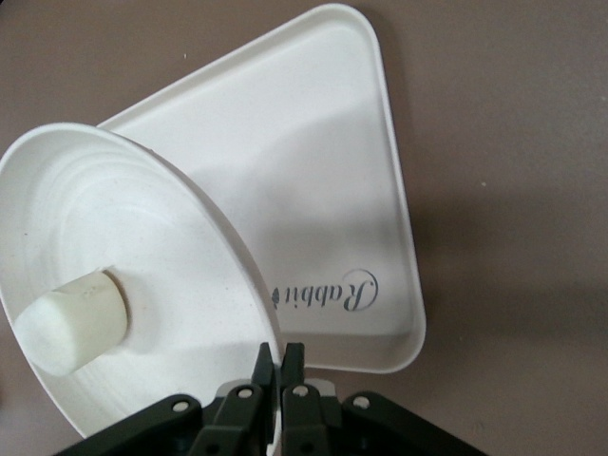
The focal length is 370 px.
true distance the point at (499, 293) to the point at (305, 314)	0.125 m
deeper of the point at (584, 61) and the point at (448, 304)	the point at (448, 304)
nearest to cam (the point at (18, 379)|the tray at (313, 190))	the tray at (313, 190)
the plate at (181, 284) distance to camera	0.193 m
